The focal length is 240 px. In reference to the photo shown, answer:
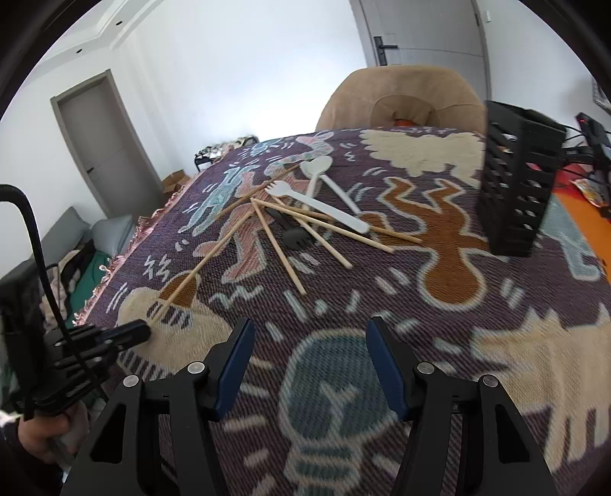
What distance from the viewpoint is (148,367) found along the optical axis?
0.169 meters

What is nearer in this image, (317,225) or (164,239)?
(317,225)

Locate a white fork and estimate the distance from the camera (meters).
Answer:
[320,204], 0.253 meters

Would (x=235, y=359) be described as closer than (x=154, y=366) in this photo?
Yes

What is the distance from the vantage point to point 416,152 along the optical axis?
330mm

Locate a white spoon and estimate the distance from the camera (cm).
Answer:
(321, 166), 31.9 cm

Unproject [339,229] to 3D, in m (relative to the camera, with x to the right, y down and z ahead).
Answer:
(0.029, -0.032, 0.224)

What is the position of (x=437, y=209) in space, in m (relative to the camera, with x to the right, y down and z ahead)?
(0.138, -0.057, 0.221)

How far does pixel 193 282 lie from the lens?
0.232 metres

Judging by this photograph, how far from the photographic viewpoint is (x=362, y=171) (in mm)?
315

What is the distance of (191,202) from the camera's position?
0.402m

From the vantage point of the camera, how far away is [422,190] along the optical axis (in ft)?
0.821

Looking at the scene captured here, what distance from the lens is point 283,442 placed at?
11.3 centimetres

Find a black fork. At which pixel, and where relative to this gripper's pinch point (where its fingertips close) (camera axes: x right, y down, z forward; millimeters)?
(292, 234), offset (-18, -65, 113)

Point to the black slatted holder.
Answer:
(515, 183)

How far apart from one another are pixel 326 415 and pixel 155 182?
3013 millimetres

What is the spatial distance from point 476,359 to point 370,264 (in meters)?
0.116

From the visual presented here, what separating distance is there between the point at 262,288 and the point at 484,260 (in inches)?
7.80

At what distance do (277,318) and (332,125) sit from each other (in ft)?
2.170

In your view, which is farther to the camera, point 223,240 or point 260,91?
point 260,91

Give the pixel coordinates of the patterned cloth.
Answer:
(534,343)

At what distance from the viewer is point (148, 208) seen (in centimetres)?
226.4
